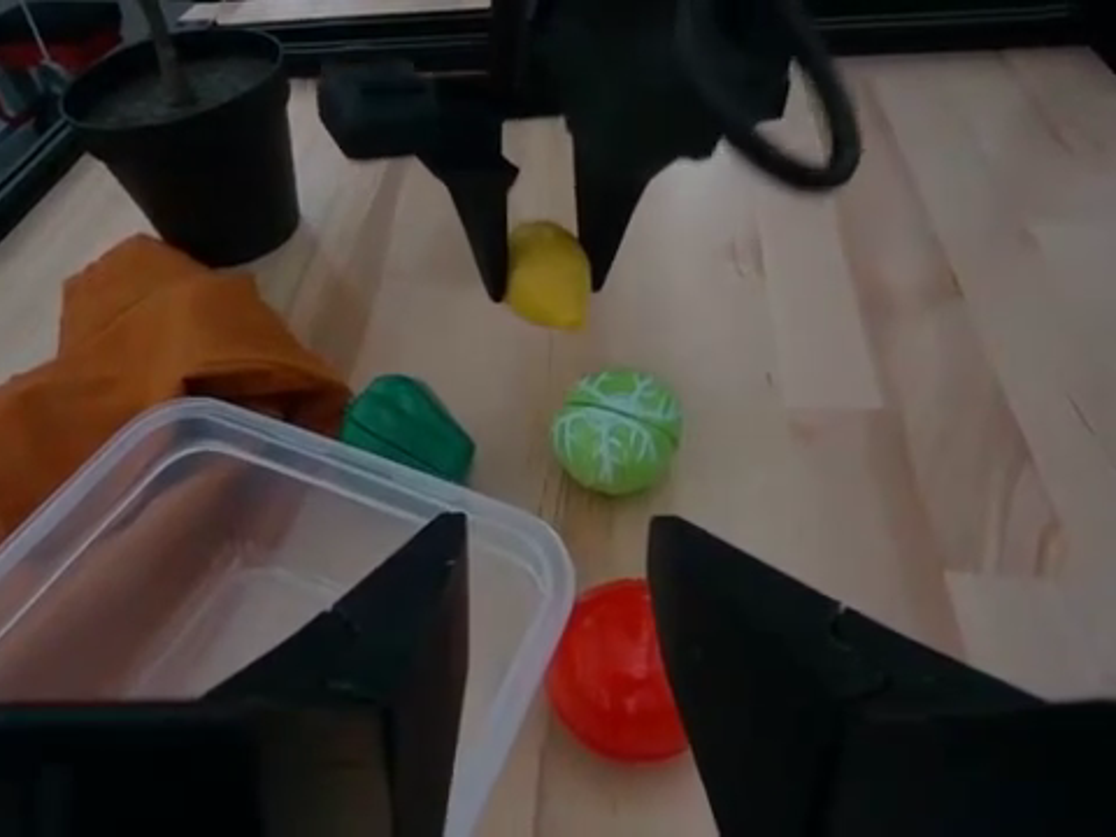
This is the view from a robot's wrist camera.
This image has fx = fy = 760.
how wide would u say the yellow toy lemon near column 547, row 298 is about 3.4 centimeters
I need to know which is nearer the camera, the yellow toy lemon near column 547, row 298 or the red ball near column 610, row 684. the red ball
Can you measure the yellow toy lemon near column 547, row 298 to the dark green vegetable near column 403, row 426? about 8.3 centimeters
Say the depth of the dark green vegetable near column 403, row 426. about 29.5 centimeters
